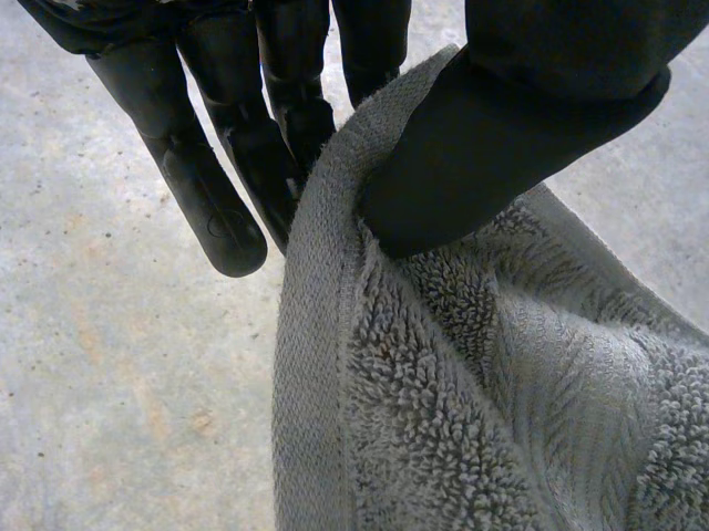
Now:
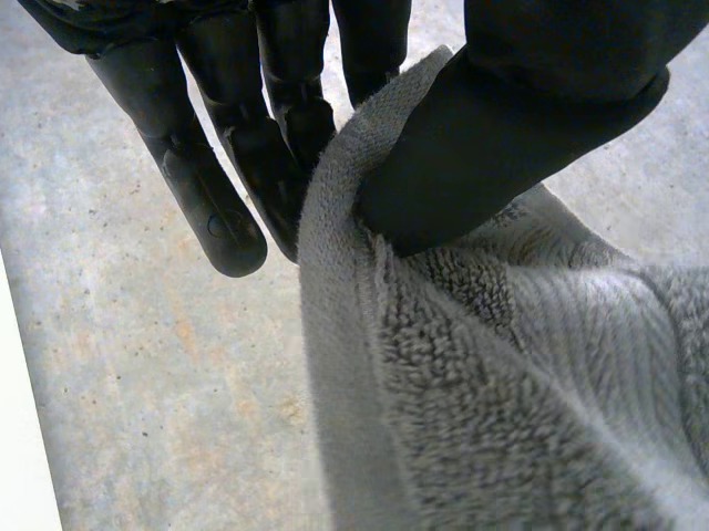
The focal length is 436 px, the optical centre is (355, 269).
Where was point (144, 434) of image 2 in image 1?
[40, 454]
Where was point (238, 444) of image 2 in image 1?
[147, 458]
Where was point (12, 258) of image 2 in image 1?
out of view
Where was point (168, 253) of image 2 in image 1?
[73, 259]
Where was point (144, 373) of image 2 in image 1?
[42, 388]
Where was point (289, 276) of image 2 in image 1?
[205, 282]
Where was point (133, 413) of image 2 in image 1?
[27, 432]
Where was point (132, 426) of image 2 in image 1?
[26, 447]
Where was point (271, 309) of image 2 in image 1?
[186, 316]
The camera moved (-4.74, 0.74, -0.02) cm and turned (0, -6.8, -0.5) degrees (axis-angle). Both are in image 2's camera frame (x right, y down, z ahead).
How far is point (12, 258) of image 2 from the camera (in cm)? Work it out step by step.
In image 1: out of view, so can't triangulate
Depth by eye ≈ 68.7 cm
